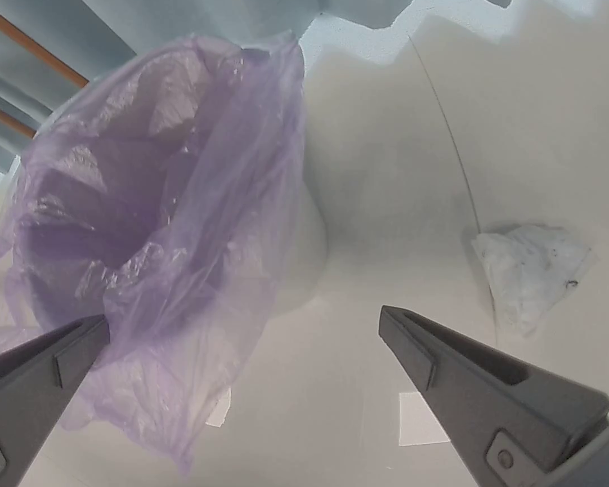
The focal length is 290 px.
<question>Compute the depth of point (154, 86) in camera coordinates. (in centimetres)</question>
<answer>16.4 cm</answer>
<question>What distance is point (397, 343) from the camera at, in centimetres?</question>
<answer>9.6 cm</answer>
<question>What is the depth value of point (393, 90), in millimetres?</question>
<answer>375 mm</answer>
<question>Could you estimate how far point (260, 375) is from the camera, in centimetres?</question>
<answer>33.4 cm</answer>
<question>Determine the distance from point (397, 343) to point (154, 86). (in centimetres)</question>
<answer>20.5 cm</answer>
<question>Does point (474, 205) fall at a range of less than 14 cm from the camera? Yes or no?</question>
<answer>no</answer>
